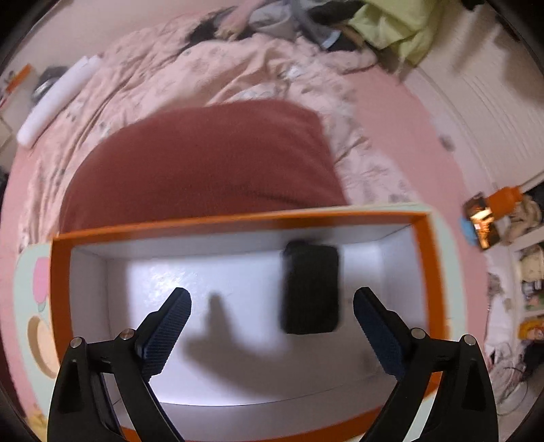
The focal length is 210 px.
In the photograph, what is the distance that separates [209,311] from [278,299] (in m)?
0.055

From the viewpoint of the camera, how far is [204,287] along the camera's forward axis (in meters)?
0.151

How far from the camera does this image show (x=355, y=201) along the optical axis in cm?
26.6

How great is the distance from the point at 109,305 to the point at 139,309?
3.3 cm

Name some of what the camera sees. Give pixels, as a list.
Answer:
- orange box (238, 218)
- pink quilt (238, 68)
- red cushion (204, 163)

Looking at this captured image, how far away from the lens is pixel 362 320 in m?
0.093

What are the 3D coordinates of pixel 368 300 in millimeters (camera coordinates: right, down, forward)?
(47, 35, 90)

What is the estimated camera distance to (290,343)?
5.87 inches

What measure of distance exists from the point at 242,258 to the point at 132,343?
110 mm

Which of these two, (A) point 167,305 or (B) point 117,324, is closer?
(A) point 167,305

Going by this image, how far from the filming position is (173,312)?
0.086 meters

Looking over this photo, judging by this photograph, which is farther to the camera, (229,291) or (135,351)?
(229,291)

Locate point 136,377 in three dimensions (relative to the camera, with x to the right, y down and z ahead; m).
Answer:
(-0.040, 0.044, 0.040)

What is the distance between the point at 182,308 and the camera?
3.79 inches

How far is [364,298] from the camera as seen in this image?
0.305 ft

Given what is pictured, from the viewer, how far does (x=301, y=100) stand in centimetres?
30.0

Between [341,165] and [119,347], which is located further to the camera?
[341,165]

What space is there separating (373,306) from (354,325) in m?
0.091
